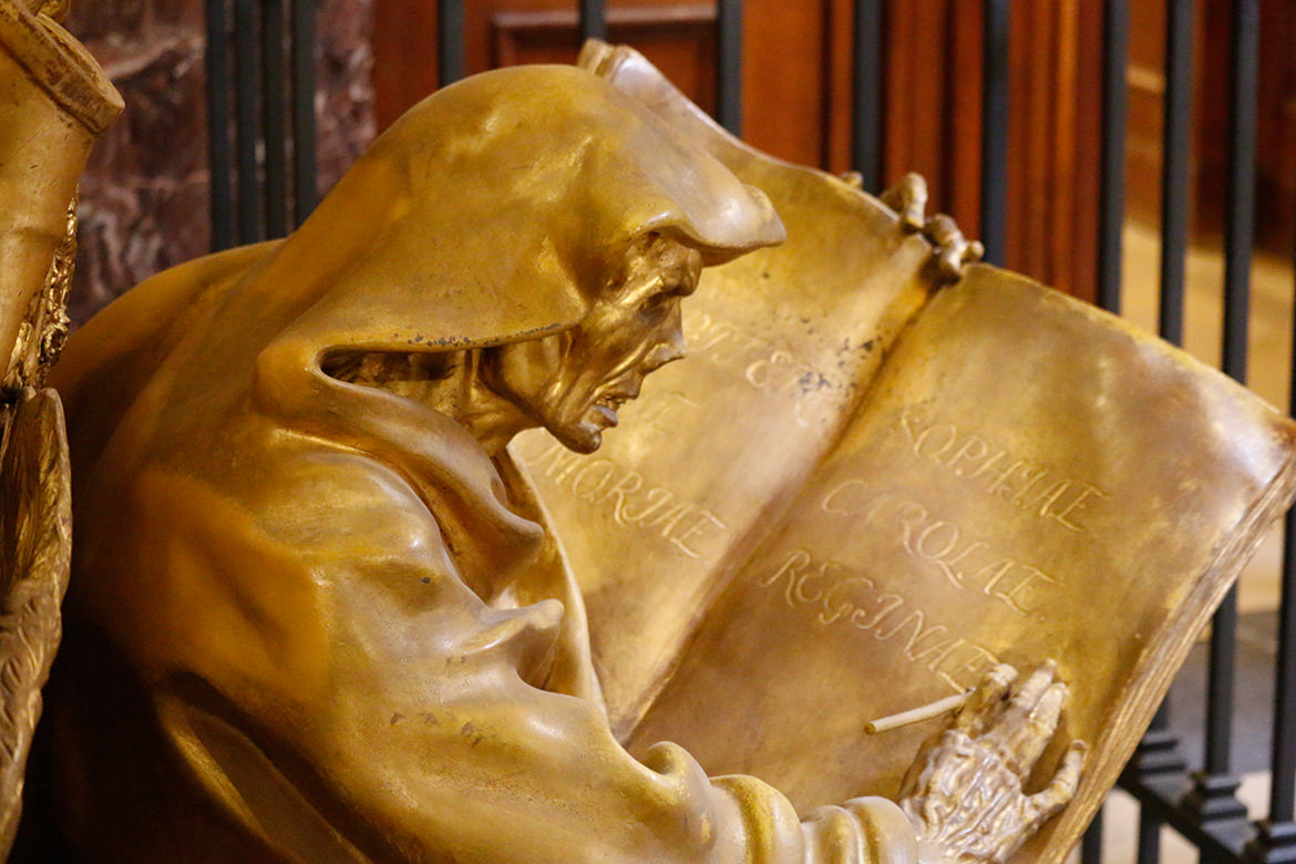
What distance is the white stick from the camera at? In m, please. No need to be exact.
=> 2.5 m
what depth is pixel 507,667 at
In m, please. No need to be exact.
=> 2.1 m
How far off is pixel 449,445 from whoever took this picture? In m, please. No need to be exact.
=> 2.1 m
Camera-to-pixel 546,305 range? In m, please. No need to be exact.
=> 2.1 m
Between the white stick located at 917,713 and pixel 161,595, how far is it? In m, please. No need to be exact.
=> 0.7 m
What distance is there between pixel 507,667 and pixel 449,445? In m, please. No need to be exact.
=> 0.2 m
How far away does pixel 161,595 sit from the point where this was shot? In m, please. No need to be exact.
=> 2.1 m
